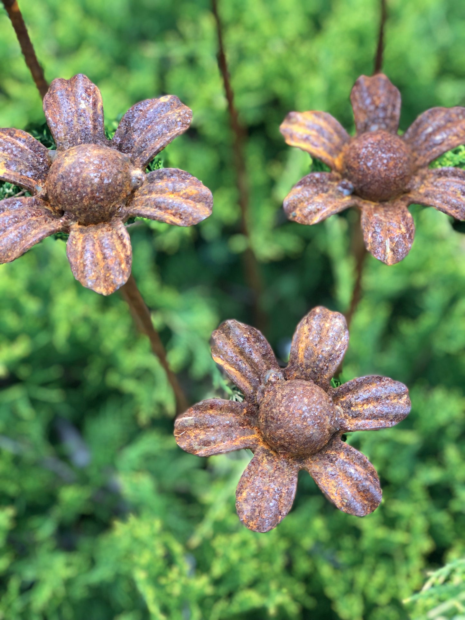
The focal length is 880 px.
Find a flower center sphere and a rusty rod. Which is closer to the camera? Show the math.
Flower center sphere: pixel (91, 181), depth ≈ 33.7 cm
Rusty rod: pixel (152, 336), depth ≈ 41.4 cm
Comparison: 33.7 < 41.4
Closer to the camera: flower center sphere
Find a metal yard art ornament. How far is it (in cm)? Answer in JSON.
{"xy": [293, 420], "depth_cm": 33.7}
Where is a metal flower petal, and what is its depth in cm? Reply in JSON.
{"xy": [266, 490], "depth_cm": 33.6}
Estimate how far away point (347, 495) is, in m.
0.337
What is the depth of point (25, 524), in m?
0.533
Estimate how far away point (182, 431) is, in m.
0.345
